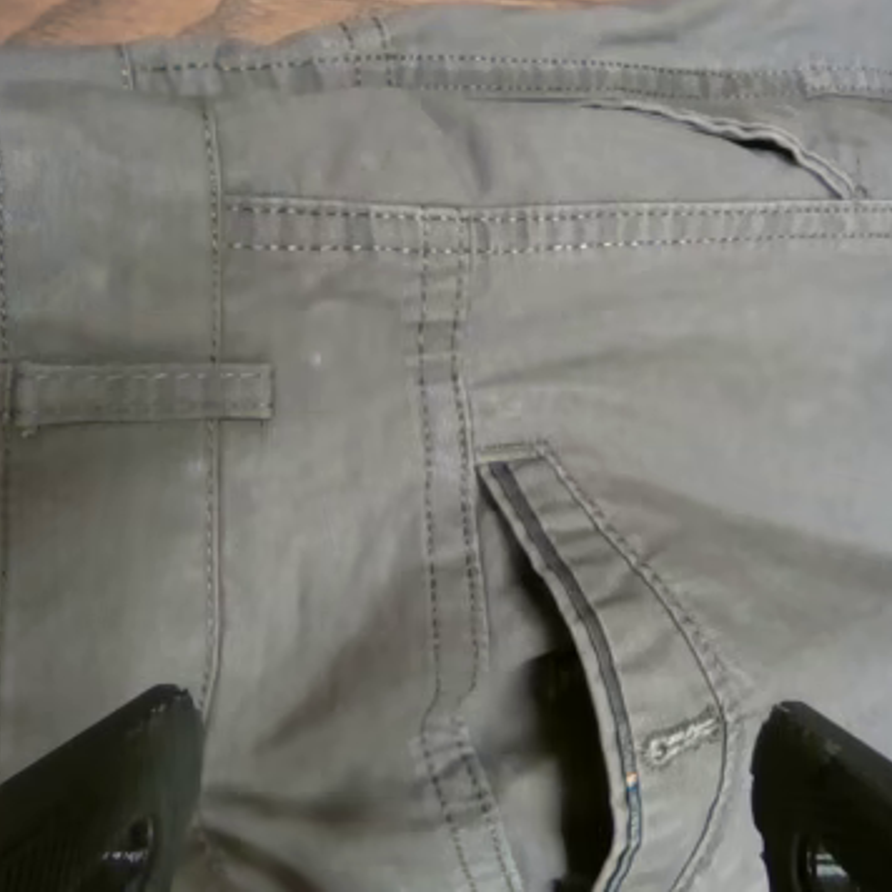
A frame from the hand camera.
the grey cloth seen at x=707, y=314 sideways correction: right: 6.2 centimetres
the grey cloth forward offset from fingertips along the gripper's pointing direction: 14.7 centimetres
